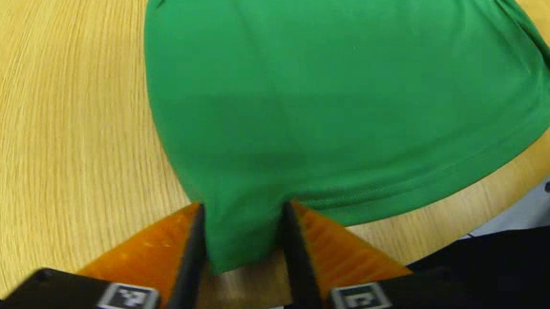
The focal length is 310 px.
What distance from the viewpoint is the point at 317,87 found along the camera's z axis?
6.50 inches

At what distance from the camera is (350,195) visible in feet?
0.488

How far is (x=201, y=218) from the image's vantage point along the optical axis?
0.430ft

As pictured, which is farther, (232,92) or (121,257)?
(232,92)

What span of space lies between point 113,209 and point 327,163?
0.110 m

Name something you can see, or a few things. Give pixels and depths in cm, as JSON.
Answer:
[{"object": "round wooden table", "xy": [23, 75], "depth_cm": 15.1}]

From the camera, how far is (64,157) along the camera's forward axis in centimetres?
14.0

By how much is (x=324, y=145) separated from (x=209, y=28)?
110 mm

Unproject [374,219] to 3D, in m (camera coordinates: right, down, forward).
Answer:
(0.050, 0.040, 0.147)

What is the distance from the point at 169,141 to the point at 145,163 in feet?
0.059

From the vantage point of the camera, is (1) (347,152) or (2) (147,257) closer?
(2) (147,257)

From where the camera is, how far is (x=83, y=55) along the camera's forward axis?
0.161 m

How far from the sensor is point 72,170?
13.8 cm

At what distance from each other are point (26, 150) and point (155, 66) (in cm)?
10.1

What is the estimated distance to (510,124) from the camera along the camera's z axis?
16.8 cm

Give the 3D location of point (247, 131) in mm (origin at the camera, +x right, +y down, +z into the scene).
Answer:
(-14, -13, 154)

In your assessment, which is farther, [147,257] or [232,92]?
[232,92]

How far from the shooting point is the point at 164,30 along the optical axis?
17.0 cm
